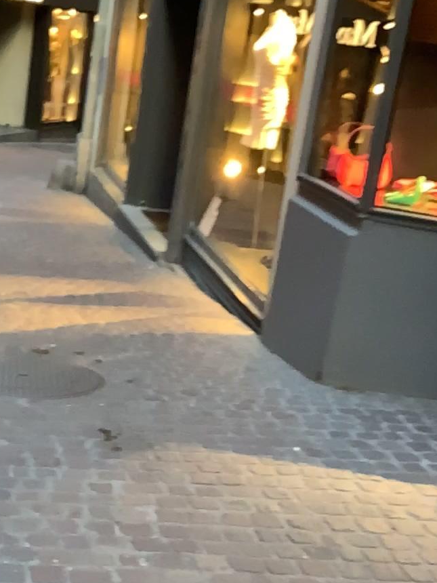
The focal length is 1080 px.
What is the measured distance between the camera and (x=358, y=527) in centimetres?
333

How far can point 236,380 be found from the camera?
4917 millimetres

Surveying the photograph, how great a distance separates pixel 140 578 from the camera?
9.10 feet

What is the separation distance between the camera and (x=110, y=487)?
11.2 ft

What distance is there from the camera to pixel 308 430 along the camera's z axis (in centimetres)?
428

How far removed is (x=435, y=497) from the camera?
367 centimetres

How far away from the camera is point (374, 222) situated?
16.3 ft
